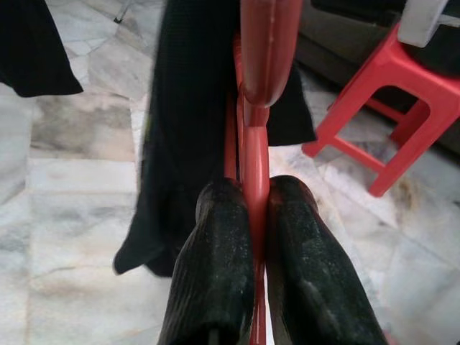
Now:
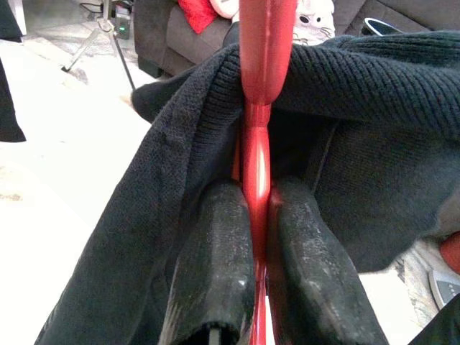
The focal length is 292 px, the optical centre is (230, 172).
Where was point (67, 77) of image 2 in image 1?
[119, 29]
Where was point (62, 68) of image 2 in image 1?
[114, 20]
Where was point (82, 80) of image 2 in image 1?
[134, 31]
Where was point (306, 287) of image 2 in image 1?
on the gripper
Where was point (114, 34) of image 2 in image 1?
out of view
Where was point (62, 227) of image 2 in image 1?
[119, 179]
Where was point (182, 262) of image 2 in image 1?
on the gripper
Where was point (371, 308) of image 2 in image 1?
on the gripper
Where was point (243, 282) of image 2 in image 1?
on the gripper
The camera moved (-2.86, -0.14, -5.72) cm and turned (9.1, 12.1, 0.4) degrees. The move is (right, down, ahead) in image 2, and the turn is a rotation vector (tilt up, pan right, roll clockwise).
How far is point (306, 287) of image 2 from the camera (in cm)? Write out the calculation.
In image 1: it moves with the camera, so can't triangulate
Depth ≈ 5.4 cm
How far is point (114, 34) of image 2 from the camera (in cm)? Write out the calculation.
In image 1: out of view, so can't triangulate
Depth ≈ 101.6 cm
